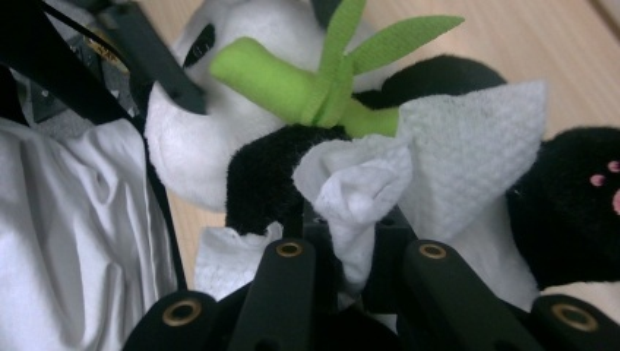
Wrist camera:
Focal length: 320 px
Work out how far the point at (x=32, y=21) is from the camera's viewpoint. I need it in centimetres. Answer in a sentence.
The point at (x=32, y=21) sits 34.9 cm from the camera.

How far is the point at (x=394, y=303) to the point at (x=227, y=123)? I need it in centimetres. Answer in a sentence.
The 3D distance between the point at (x=394, y=303) and the point at (x=227, y=123) comes to 9.5 cm.

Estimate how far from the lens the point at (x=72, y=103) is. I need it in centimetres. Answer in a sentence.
In camera coordinates, the point at (x=72, y=103) has a depth of 46.0 cm.

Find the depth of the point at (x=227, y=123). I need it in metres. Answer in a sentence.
The distance between the lens and the point at (x=227, y=123) is 0.133 m.

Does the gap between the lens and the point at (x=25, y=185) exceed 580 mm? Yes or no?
no

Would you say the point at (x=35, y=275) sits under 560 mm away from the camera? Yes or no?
yes

